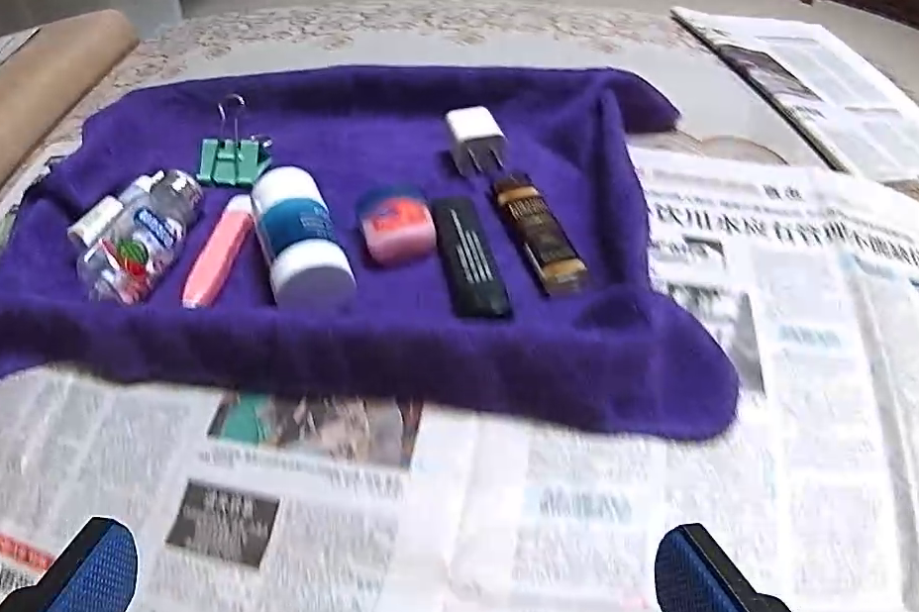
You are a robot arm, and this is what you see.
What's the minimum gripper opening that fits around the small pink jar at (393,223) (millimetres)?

Roughly 33 millimetres

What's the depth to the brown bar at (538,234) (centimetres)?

Roughly 28.0 centimetres

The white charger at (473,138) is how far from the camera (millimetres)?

Roughly 309 millimetres

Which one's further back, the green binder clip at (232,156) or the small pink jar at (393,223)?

The green binder clip

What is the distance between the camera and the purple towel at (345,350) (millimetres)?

Roughly 233 millimetres

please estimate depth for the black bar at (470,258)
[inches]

Roughly 10.8 inches

